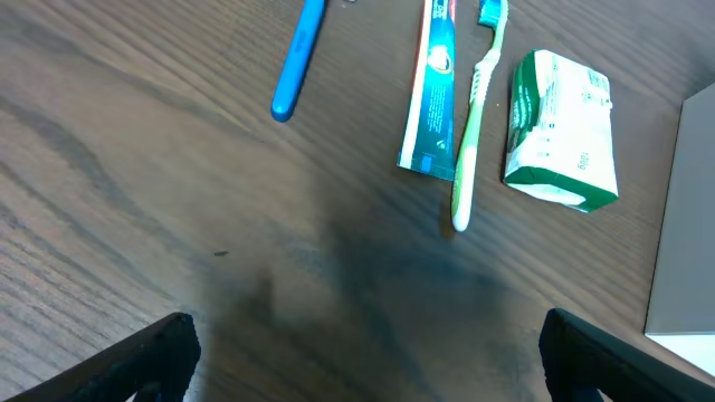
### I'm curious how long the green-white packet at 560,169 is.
8.5 cm

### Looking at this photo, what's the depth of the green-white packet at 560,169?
18.4 cm

